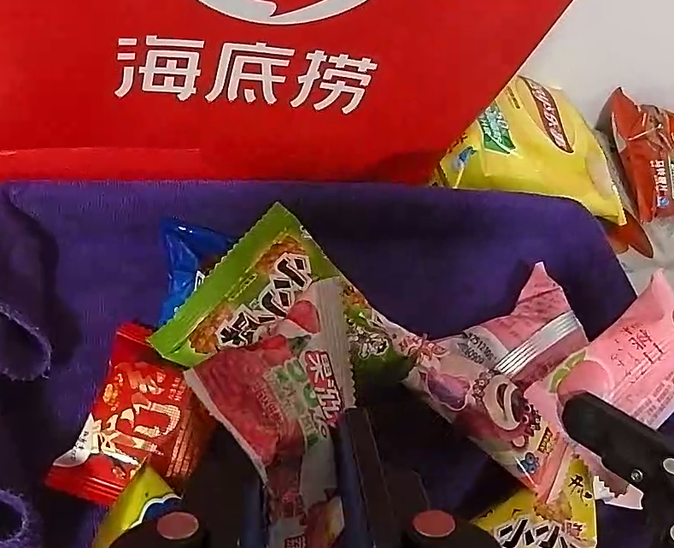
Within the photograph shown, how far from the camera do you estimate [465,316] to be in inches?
10.29

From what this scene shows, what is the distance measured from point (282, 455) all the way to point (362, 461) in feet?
0.059

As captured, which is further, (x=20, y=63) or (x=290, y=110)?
(x=290, y=110)

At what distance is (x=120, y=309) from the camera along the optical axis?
200 millimetres

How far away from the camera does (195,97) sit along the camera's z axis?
0.587 feet

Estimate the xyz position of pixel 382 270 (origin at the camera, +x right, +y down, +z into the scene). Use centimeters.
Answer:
(2.2, -0.2, 25.6)

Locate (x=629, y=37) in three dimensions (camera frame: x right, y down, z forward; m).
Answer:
(0.252, -0.202, 0.366)

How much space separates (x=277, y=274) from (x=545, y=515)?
134mm

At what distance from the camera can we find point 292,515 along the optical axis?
4.33 inches

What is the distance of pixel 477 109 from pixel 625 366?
0.414ft

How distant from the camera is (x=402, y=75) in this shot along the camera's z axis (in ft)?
0.636

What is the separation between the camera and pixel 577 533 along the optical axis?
168 millimetres

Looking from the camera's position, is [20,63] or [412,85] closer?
[20,63]

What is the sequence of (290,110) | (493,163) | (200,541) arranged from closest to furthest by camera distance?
(200,541) → (290,110) → (493,163)

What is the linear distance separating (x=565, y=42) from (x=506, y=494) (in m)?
0.336

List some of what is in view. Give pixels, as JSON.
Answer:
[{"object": "strawberry packet", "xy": [277, 390]}]

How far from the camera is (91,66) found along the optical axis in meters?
0.153

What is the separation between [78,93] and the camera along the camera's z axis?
0.526ft
